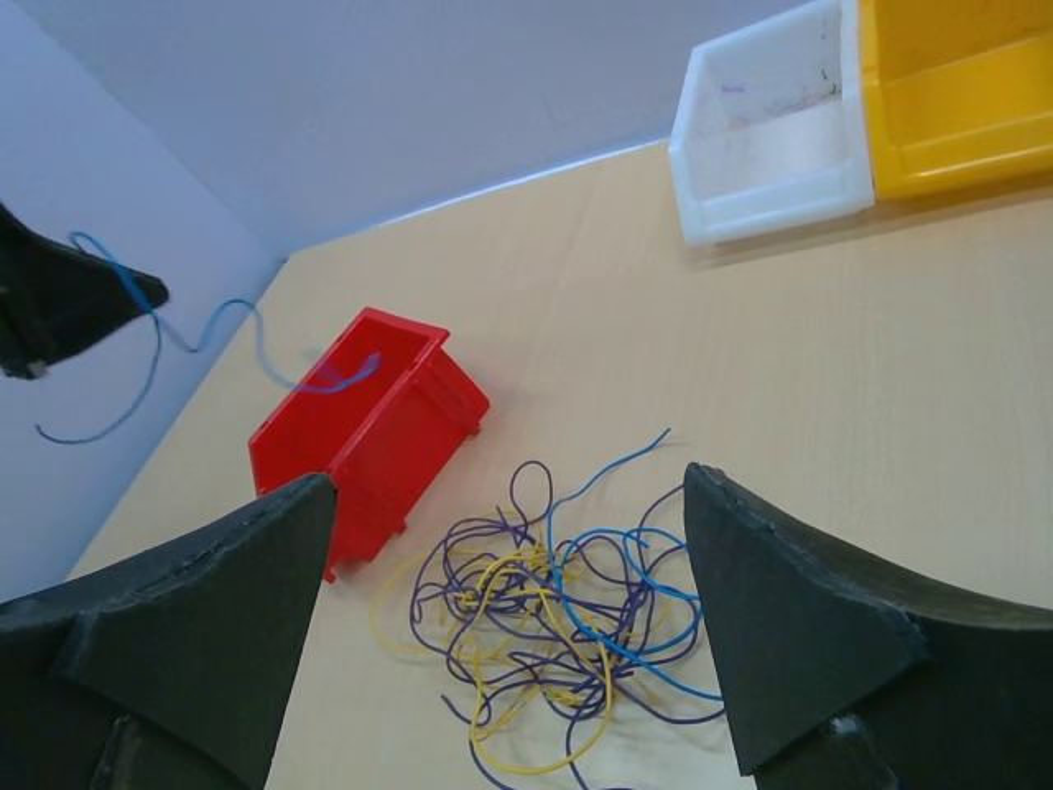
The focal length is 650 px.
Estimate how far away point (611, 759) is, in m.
0.298
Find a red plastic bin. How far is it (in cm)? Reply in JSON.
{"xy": [382, 435], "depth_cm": 43.3}
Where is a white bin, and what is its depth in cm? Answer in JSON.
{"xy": [769, 155], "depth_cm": 50.7}
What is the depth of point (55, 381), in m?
0.718
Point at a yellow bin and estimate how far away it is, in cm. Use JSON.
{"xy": [956, 69], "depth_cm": 46.0}
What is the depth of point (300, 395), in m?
0.502
